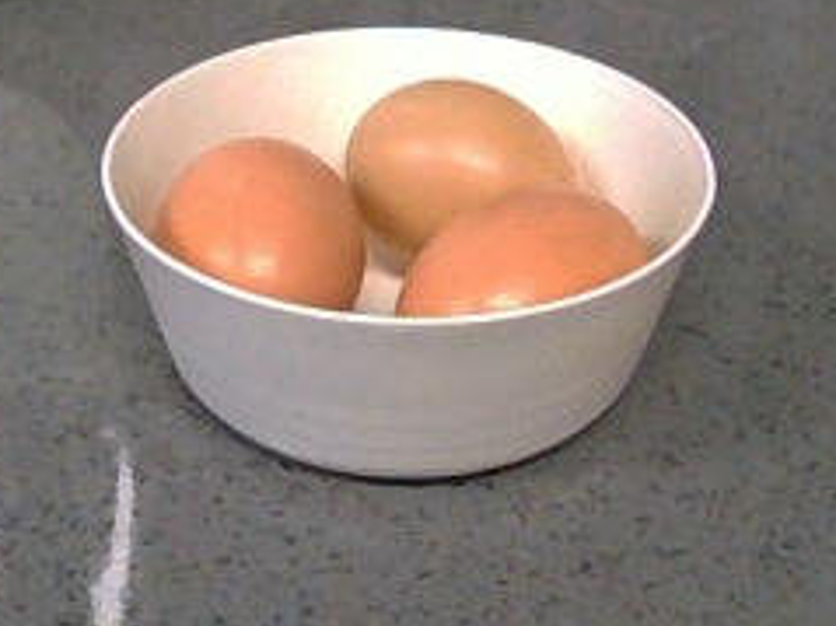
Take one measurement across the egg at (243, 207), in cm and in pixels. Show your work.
Physical span ~ 4.0 cm
Opposite edges: (171, 184), (364, 248)
Span in the image = sqrt((364 - 171)**2 + (248 - 184)**2) = 203 px
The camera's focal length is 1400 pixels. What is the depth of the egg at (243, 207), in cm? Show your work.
Distance = focal length * physical span / span in the image = 1400 * 4.0 / 203 = 27.6 cm
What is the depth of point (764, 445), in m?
0.27
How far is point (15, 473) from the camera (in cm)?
26.1
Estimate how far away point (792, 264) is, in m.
0.33
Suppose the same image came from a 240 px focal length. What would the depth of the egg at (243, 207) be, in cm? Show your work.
Distance = focal length * physical span / span in the image = 240 * 4.0 / 203 = 4.7 cm
